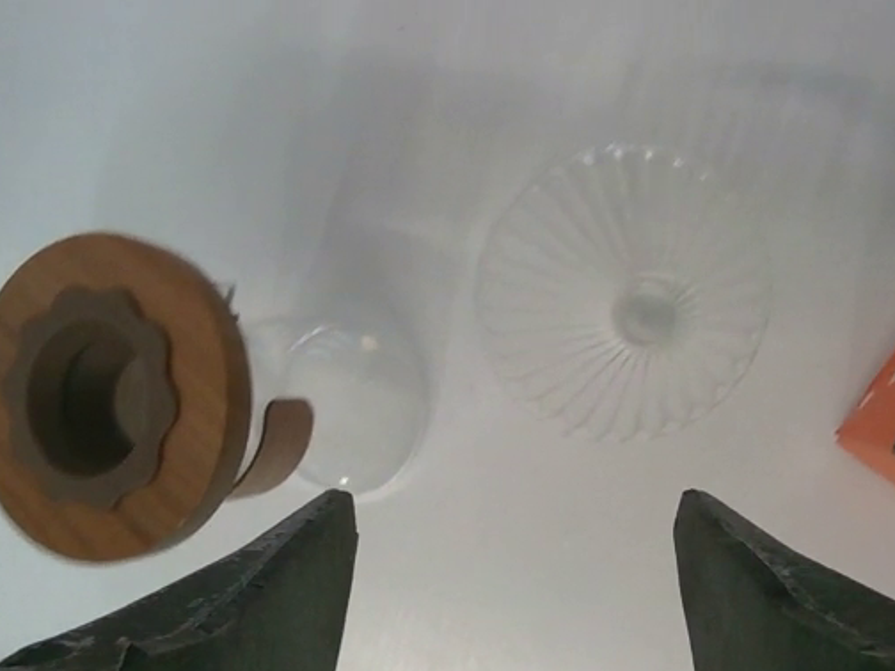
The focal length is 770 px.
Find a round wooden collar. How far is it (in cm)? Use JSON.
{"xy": [110, 366], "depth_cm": 23.7}
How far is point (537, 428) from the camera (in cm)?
33.6
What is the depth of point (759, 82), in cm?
30.9
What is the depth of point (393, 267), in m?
0.357
